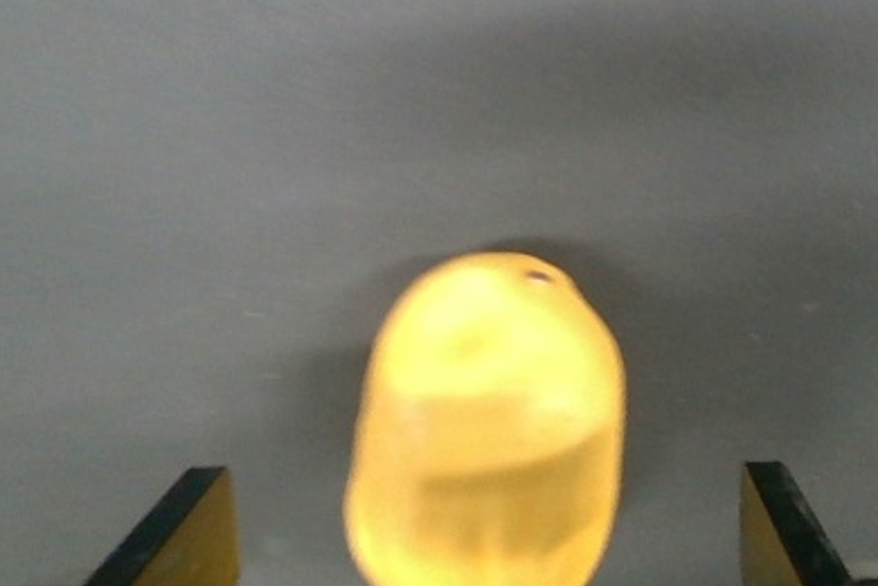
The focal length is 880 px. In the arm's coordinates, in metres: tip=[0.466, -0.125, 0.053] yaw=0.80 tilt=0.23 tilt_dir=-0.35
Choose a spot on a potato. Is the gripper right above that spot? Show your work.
Potato: pixel (487, 445)
Going straight down, the gripper lands at: (487, 472)
Offset right in the picture ≈ 0.001 m
Offset up in the picture ≈ 0.006 m
Picture right, in the arm's axes = (cos(yaw), sin(yaw)) = (cos(0.80), sin(0.80)) = (0.697, 0.717)
Picture up, in the arm's axes = (-sin(yaw), cos(yaw)) = (-0.717, 0.697)
Move = offset right × picture right + offset up × picture up = 0.001 × (0.697, 0.717) + 0.006 × (-0.717, 0.697) = (-0.004, 0.005) m
Goal = tip + move = (0.466, -0.125) + (-0.004, 0.005) = (0.462, -0.120) m
Distance to move = √((-0.004)² + 0.005²) = 0.006 m
Lined up (within 0.02 m)? 0.006 < 0.02, so yes
